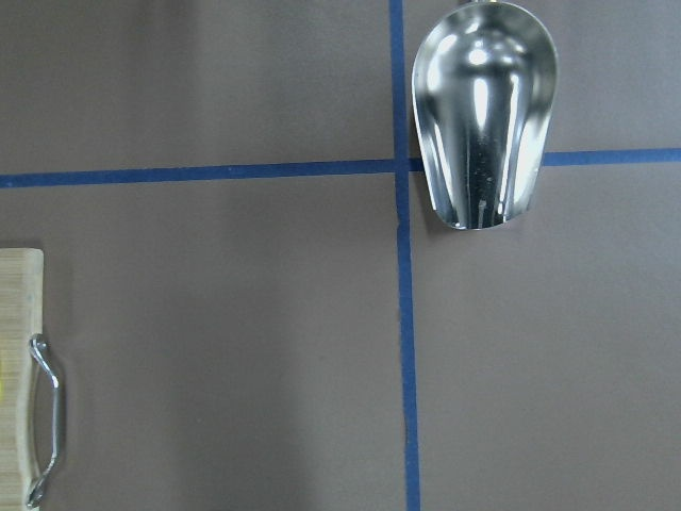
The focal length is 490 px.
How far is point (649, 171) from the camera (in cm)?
36.3
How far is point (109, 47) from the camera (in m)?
0.366
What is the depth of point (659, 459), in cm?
35.3
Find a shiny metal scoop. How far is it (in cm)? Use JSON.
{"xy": [485, 66], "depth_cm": 33.8}
